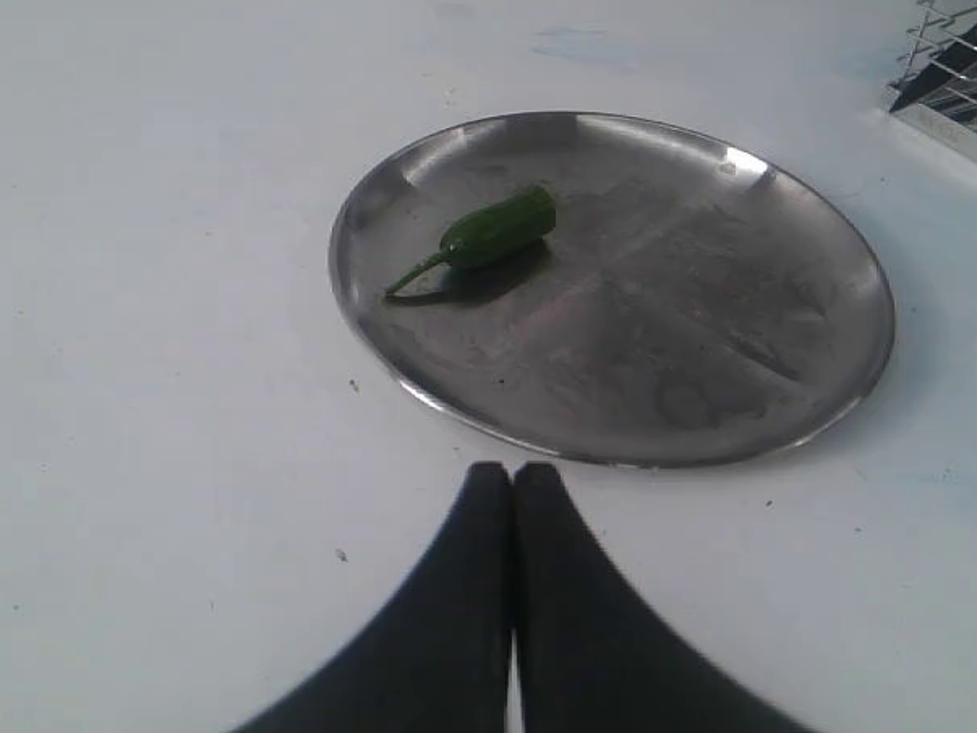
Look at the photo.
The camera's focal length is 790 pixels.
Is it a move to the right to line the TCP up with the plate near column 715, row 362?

Yes.

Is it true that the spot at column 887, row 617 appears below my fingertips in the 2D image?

Yes.

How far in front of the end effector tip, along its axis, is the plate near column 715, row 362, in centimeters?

20.4

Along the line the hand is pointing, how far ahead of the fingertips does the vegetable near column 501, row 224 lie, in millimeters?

255

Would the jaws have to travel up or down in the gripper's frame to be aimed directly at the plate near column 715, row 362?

down

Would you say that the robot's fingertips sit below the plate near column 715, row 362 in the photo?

Yes.

